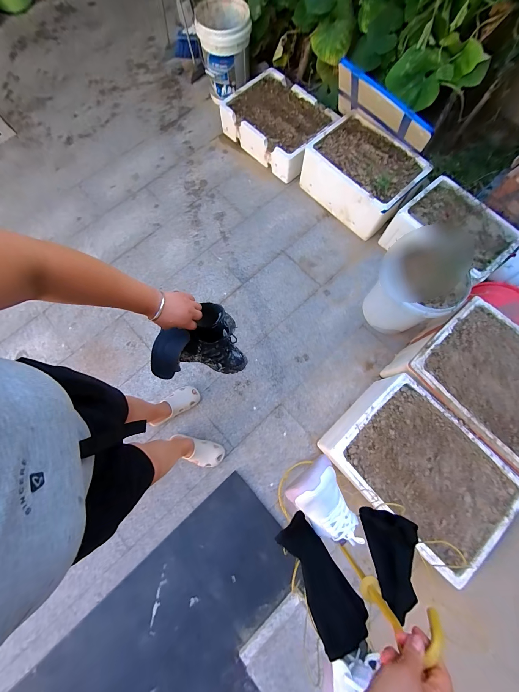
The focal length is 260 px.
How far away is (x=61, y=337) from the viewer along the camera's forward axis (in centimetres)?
133.8

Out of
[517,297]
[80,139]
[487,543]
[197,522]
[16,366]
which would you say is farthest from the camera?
[80,139]

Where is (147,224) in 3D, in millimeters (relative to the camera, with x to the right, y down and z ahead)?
(-651, -706, 1508)

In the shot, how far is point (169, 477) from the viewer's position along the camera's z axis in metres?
1.208

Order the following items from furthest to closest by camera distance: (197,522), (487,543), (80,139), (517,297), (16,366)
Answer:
(80,139), (517,297), (197,522), (487,543), (16,366)

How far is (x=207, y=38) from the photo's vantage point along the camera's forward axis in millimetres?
1488

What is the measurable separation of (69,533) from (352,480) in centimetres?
93.2

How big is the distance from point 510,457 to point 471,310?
574 mm

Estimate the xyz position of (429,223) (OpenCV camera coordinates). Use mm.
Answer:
(853, -617, 1300)

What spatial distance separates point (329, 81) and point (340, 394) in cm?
199.1

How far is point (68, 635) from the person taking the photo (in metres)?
1.067

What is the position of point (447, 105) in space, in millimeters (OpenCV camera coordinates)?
(1012, -1293, 1390)

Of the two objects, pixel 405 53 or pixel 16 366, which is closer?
pixel 16 366

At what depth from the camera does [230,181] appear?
1.590 metres

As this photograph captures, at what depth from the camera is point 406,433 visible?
3.228ft

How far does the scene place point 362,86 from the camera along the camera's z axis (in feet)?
4.218

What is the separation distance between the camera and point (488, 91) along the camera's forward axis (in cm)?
132.6

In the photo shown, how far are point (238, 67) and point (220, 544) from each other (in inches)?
102.18

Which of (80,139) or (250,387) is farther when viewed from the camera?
(80,139)

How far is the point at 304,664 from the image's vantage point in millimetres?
1020

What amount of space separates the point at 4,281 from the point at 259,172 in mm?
1681

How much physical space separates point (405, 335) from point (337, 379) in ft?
1.467

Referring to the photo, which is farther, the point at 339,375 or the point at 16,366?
the point at 339,375
